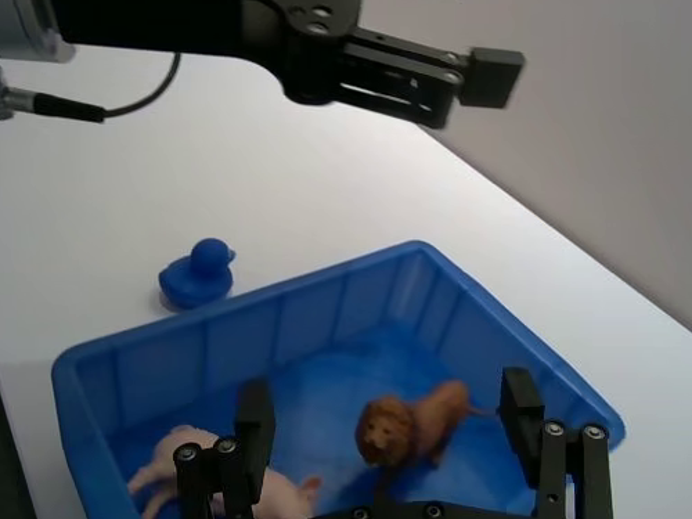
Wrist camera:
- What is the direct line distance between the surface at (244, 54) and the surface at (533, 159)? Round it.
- 46cm
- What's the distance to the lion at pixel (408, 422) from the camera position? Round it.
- 27cm
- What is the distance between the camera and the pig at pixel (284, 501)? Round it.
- 26cm
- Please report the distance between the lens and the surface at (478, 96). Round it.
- 18cm
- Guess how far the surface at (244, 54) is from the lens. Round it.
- 18cm
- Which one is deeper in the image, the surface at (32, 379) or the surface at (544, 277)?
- the surface at (544, 277)
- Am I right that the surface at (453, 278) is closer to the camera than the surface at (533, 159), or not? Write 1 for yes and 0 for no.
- 1
